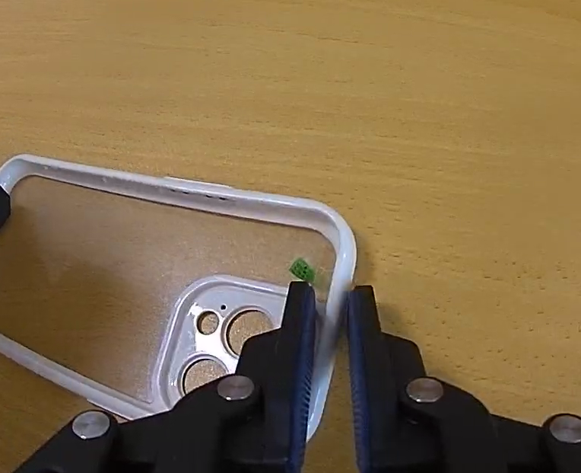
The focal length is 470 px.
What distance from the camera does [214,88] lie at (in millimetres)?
173

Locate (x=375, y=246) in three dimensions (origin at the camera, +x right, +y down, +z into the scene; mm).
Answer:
(25, 3, 139)

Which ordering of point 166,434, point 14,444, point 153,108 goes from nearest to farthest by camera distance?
point 166,434 < point 14,444 < point 153,108

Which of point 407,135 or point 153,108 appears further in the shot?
point 153,108

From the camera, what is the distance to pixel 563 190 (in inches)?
5.29

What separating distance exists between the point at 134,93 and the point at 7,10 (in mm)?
150

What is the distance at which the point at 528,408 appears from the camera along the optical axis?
0.371 ft

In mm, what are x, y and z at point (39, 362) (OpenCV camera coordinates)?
(-87, 46, 142)

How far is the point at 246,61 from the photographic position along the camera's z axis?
0.18m

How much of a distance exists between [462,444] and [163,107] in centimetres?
15.6

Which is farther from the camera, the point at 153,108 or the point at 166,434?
the point at 153,108

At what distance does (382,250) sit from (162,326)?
0.234 feet

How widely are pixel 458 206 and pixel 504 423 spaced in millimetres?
79

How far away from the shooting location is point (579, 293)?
122 millimetres

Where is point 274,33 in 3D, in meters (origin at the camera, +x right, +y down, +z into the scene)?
(-0.008, -0.083, 0.180)

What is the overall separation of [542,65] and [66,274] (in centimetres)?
19.3

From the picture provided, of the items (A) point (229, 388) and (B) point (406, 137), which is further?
(B) point (406, 137)

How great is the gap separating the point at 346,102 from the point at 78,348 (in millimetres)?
126

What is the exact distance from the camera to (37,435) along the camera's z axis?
13.3 centimetres

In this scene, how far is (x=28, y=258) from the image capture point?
0.16 m

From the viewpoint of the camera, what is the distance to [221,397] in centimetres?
8.2

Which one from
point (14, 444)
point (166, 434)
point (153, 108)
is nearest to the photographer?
point (166, 434)

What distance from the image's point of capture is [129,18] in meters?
0.20
